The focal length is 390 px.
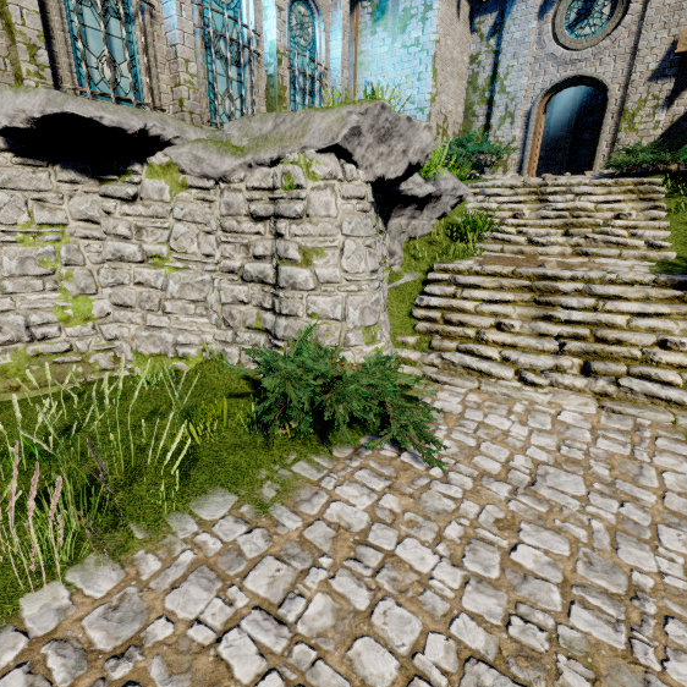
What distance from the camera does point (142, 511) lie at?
11.6 feet

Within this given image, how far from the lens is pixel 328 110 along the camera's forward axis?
6035mm

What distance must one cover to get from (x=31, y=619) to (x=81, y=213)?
586 cm

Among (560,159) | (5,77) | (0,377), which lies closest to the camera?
(0,377)

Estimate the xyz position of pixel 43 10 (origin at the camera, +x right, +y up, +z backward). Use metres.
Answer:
(-5.09, 5.62, -6.66)

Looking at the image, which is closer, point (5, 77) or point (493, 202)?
point (5, 77)

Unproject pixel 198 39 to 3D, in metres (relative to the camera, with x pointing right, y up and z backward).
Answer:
(-3.28, 6.81, -8.99)

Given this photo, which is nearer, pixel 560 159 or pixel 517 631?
pixel 517 631

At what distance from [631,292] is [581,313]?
39.3 inches

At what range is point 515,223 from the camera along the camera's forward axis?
33.2 ft

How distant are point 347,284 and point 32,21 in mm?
6581

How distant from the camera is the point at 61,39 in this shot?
684 centimetres

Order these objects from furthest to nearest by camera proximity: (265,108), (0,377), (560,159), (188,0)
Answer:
(560,159) → (265,108) → (188,0) → (0,377)

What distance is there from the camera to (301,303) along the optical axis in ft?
18.8

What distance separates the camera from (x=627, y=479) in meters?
4.63

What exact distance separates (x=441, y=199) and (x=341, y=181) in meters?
4.79

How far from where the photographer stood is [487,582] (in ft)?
10.5

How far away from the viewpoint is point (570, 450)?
5.07 meters

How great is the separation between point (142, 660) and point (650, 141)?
16.4 meters

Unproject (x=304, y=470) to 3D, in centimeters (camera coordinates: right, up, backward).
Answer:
(-44, -143, -433)

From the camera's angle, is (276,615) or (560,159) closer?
(276,615)

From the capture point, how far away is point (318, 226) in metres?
5.65

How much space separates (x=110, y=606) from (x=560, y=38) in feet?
57.8
